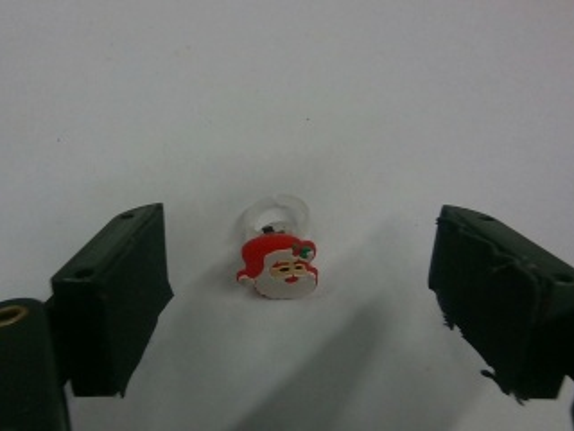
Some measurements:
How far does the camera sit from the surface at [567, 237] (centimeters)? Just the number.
14.2
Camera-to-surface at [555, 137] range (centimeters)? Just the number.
16.4
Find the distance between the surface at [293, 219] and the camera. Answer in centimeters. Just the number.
13.2
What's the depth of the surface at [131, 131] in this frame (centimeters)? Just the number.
14.0
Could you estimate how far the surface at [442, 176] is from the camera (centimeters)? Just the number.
14.8
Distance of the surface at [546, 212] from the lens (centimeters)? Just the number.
14.6
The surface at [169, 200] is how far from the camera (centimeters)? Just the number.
13.0
